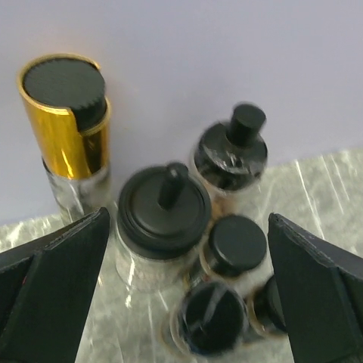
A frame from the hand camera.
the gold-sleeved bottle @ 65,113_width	4.1 centimetres.
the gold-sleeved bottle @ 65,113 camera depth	13.6 centimetres.
